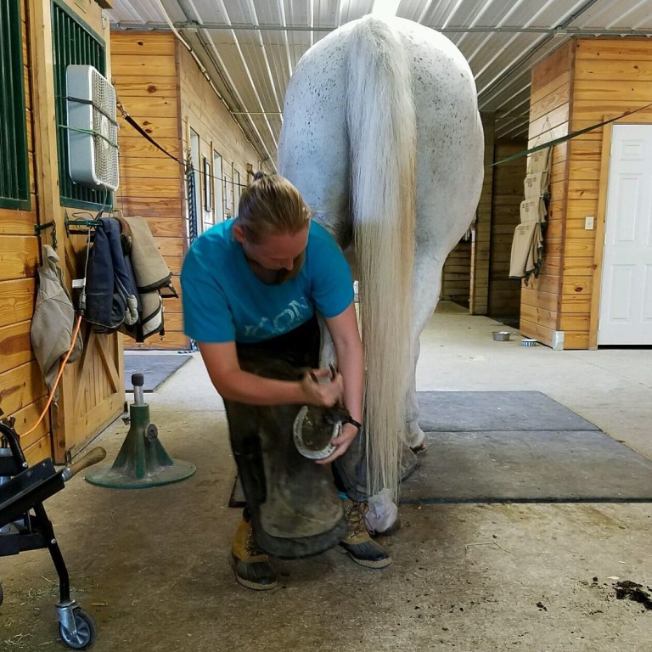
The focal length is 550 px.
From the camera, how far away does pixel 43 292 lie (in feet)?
6.34

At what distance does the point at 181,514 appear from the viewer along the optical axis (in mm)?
1696

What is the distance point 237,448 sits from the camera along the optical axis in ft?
4.32

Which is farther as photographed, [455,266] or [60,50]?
[455,266]

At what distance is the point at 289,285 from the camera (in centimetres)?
129

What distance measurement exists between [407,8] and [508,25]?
91 centimetres

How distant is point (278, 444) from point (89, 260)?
1328 millimetres

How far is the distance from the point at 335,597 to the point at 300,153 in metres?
1.13

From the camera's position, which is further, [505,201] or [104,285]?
[505,201]

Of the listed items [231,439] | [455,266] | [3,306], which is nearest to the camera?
[231,439]

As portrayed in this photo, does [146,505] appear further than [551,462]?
No

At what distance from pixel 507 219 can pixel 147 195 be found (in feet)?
16.9

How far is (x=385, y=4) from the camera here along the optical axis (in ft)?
12.9

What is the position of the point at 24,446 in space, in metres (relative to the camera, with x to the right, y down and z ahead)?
(-1.02, 0.41, 1.85)

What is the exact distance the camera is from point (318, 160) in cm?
146

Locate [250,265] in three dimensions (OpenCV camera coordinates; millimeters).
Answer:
(-170, -138, 1238)

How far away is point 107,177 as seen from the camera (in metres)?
2.39

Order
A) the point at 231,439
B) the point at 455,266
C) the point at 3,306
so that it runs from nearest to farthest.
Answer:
1. the point at 231,439
2. the point at 3,306
3. the point at 455,266

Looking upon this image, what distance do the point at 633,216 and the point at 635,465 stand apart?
3433mm

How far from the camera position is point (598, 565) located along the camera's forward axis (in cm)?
141

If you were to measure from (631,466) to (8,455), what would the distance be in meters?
2.02

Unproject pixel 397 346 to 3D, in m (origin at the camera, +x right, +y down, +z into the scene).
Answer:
(0.18, 0.05, 1.37)

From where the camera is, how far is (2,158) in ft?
5.85
